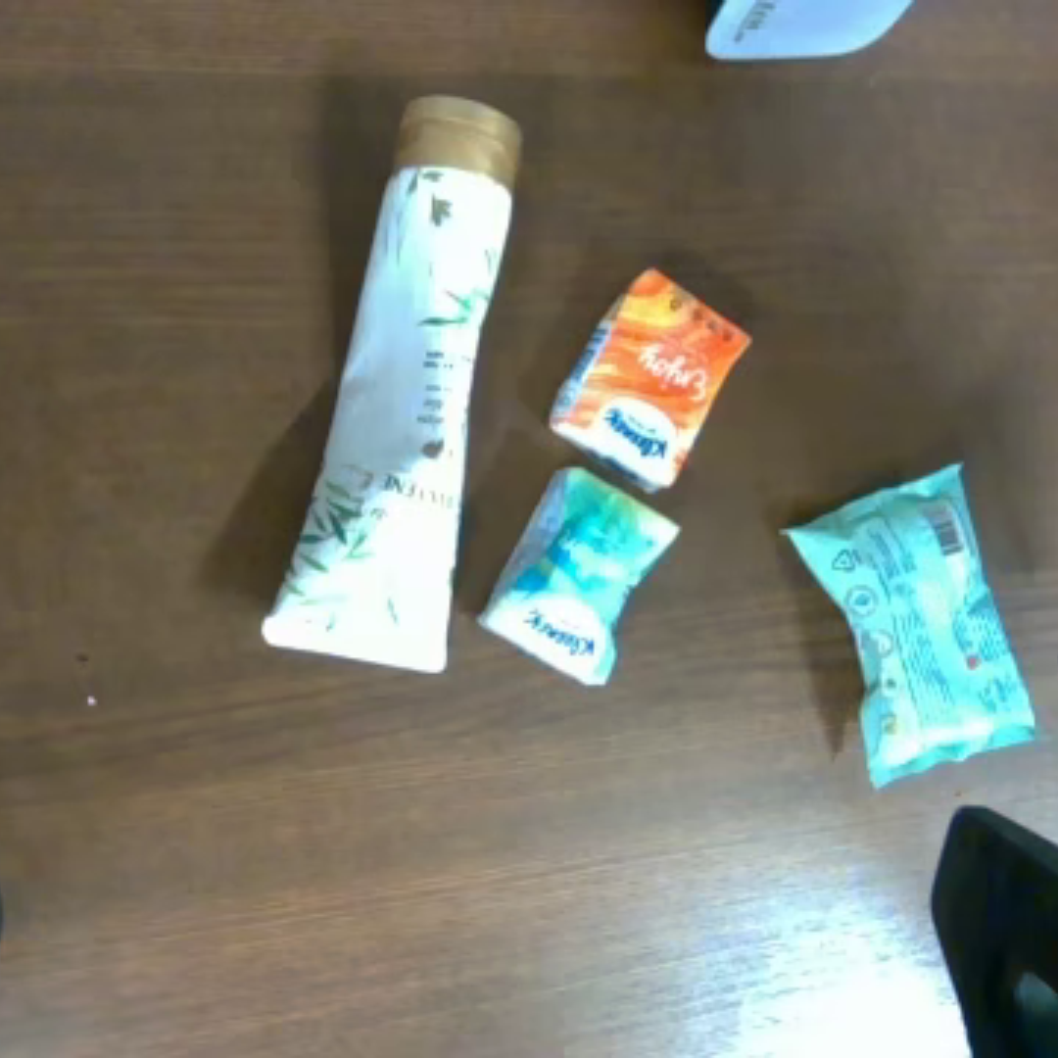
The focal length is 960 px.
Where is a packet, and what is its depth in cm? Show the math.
Pixel: (891, 553)
Opposite edges: (871, 497), (960, 755)
Span in pixels = sqrt((960 - 871)^2 + (755 - 497)^2) = 273 px
True span ≈ 11.5 cm
Depth = focal length * true span / span in pixels = 960 * 11.5 / 273 = 40.4 cm
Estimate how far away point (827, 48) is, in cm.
42.6
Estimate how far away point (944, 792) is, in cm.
43.4
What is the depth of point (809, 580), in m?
0.424
